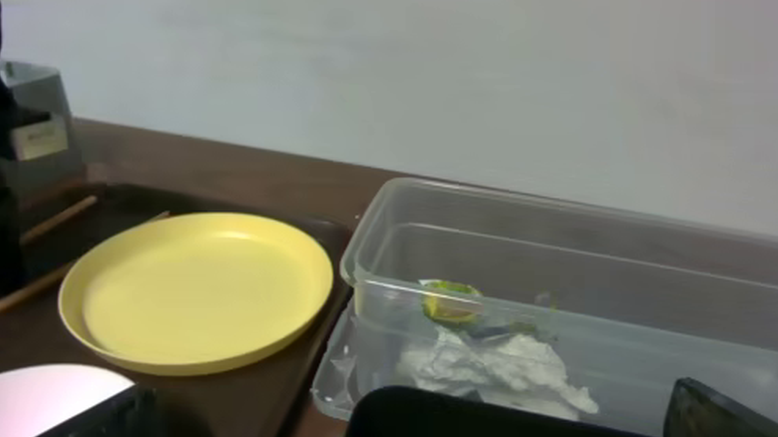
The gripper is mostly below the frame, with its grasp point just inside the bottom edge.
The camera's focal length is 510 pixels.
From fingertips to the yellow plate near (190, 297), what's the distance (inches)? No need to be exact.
13
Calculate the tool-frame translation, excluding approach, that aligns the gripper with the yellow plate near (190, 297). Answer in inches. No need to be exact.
left by 6 / down by 5
